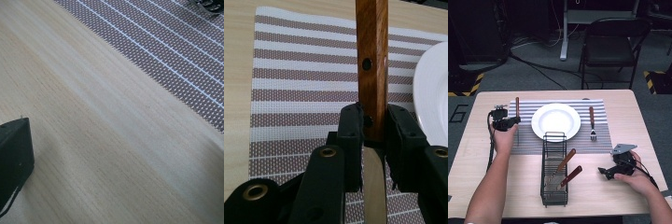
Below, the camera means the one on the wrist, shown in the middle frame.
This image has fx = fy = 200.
> which of the spot at pixel column 420, row 99 and the striped mat near column 299, row 79 does the camera see from farther away
Use a full sentence.
For the spot at pixel column 420, row 99 versus the striped mat near column 299, row 79, the deeper object is the striped mat near column 299, row 79.
> Checking: how far is the knife near column 372, row 70 from my camera right now? No need to be exact. Use a full sentence.
Along the camera's viewing axis, the knife near column 372, row 70 is 9cm out.
> Tell me which of the spot at pixel column 375, row 187 and the spot at pixel column 317, row 116 sits nearer to the lens. Use a full sentence.
Comparing the spot at pixel column 375, row 187 with the spot at pixel column 317, row 116, the nearer to the camera is the spot at pixel column 375, row 187.
